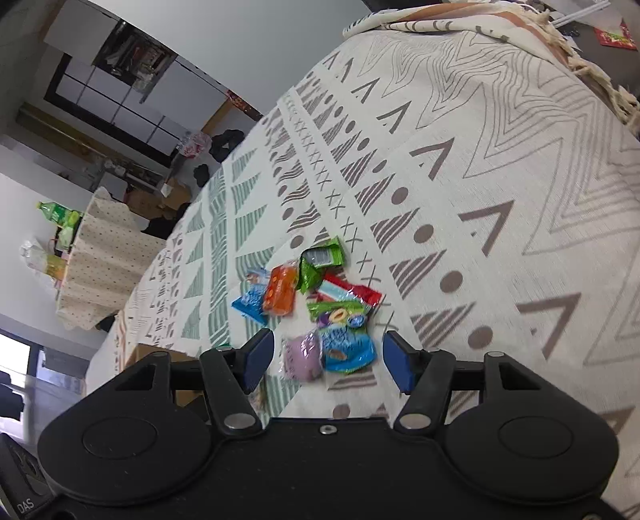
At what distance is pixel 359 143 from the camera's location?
0.310 meters

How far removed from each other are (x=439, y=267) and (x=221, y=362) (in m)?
0.169

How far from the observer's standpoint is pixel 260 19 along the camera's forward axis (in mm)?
993

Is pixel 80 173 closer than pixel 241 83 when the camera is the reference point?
No

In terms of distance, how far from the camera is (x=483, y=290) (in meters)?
0.178

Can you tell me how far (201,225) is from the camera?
1.810ft

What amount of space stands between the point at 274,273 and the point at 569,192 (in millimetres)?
275

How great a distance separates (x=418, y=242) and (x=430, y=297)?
4.7 cm

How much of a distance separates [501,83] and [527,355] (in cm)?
20.3

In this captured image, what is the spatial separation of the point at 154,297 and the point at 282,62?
3.981 ft

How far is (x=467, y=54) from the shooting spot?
202 mm

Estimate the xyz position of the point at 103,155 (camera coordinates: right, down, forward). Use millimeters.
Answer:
(-2454, -1181, 2414)

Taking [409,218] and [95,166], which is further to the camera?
[95,166]

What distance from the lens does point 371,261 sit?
25.2 centimetres

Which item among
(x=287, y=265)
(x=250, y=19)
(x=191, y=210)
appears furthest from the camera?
(x=250, y=19)

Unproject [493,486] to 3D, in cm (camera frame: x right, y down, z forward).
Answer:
(2.8, 3.8, 3.4)

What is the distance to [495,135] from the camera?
0.638 ft

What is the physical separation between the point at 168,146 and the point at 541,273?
3586 mm

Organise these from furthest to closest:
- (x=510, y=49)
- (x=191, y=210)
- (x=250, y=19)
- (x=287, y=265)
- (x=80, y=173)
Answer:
(x=80, y=173) → (x=250, y=19) → (x=191, y=210) → (x=287, y=265) → (x=510, y=49)

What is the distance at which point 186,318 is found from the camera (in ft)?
1.494

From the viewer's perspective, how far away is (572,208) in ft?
0.460

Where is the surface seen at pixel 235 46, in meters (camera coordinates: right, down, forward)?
(-0.430, -1.000, 1.063)
